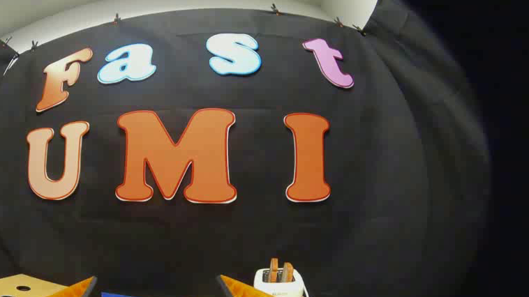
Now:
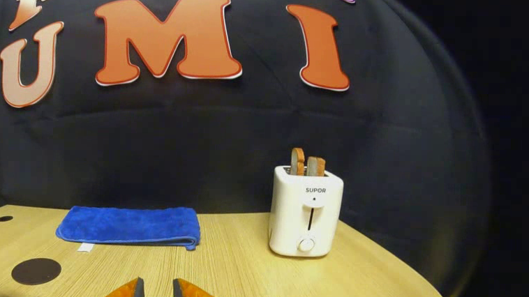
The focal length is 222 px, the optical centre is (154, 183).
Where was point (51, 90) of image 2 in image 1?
[75, 192]
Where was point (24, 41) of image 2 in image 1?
[51, 131]
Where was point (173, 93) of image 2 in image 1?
[178, 212]
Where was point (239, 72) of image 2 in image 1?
[233, 197]
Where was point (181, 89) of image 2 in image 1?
[185, 209]
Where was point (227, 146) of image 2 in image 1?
[219, 253]
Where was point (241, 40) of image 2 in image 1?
[238, 165]
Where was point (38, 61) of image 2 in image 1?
[64, 159]
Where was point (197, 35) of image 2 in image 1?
[202, 161]
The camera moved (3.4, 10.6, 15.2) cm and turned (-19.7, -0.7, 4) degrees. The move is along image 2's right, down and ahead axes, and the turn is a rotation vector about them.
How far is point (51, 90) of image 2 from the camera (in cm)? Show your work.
Same point in image 1: (75, 192)
Lens distortion: too large to triangulate
Depth ≈ 54.9 cm
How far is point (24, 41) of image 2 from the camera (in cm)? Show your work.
Same point in image 1: (51, 131)
Lens distortion: too large to triangulate
Depth ≈ 50.5 cm
